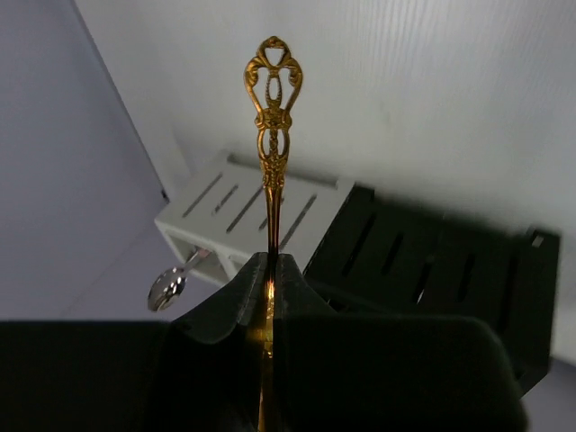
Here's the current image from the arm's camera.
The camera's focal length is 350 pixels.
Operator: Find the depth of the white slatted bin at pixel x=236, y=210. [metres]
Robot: Roughly 0.380 metres.
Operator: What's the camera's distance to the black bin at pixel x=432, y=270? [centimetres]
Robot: Roughly 29.8 centimetres.
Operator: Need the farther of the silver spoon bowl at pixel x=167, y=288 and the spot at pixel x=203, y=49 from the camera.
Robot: The silver spoon bowl at pixel x=167, y=288.
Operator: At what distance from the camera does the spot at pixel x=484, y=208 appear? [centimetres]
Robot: Roughly 32.3 centimetres.
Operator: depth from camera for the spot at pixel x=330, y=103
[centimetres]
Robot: Roughly 32.6 centimetres.
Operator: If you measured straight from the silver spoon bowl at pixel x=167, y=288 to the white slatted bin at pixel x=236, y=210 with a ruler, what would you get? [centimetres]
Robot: Roughly 14.3 centimetres.
